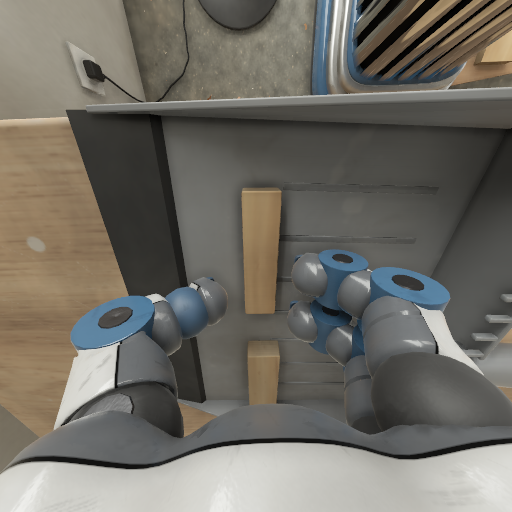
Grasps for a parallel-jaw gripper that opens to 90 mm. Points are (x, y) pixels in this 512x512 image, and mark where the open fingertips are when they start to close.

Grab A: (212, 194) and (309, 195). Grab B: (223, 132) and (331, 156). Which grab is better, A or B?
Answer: A

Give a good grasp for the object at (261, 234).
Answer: [[227, 254], [293, 254]]

